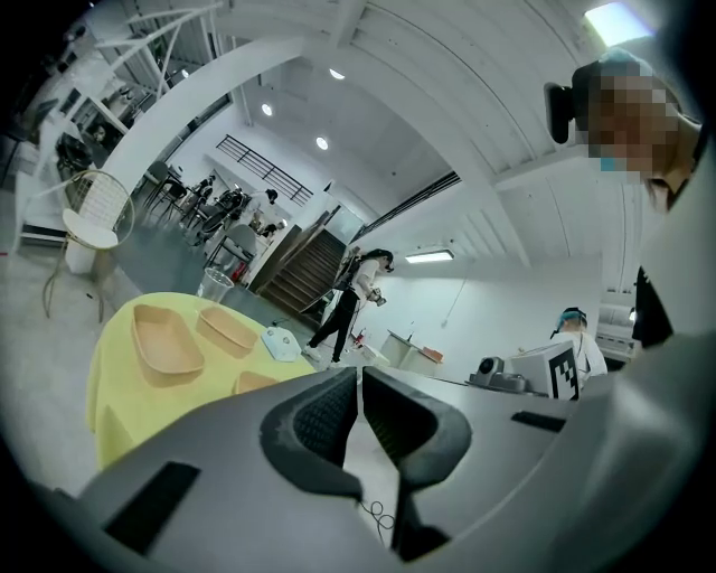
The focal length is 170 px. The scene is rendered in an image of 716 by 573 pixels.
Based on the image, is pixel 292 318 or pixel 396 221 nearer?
pixel 292 318

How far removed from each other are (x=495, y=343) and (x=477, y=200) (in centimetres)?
166.3

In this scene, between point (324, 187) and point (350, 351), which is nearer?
point (350, 351)

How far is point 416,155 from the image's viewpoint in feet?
13.792

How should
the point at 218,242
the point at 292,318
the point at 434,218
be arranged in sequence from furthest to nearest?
the point at 292,318 → the point at 434,218 → the point at 218,242

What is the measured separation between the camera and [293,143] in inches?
212.93

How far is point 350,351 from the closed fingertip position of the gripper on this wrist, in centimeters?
295.9

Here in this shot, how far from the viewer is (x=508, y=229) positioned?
1538mm

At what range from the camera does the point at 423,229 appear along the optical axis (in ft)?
9.574

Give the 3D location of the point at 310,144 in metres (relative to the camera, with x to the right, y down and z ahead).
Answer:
(-1.908, -5.673, 5.502)

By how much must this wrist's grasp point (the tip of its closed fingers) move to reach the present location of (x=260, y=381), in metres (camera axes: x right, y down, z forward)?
(-0.222, 0.156, 0.202)

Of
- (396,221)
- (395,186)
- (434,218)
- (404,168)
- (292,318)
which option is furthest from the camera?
(395,186)

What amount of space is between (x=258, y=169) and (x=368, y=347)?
7368mm

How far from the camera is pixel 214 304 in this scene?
1.313 feet

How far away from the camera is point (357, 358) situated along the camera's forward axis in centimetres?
224.0

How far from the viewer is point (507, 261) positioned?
6.682 ft

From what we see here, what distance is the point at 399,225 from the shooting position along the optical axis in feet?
10.292

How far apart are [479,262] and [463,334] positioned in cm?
130.2

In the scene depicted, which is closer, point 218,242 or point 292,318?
point 218,242

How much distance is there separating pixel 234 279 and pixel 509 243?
404.8 centimetres

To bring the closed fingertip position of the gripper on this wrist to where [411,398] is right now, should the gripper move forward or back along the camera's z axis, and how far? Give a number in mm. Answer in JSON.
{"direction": "back", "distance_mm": 45}

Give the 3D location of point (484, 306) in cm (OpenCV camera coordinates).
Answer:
(177.9, 28.5, 203.8)

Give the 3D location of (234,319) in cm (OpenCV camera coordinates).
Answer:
(-37.2, 10.2, 43.8)

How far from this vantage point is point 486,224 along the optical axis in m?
1.913

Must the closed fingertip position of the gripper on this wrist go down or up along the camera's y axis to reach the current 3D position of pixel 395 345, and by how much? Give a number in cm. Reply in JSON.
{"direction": "down", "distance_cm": 86.0}

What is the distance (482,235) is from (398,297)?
2.271m

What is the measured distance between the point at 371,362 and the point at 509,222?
2240 millimetres
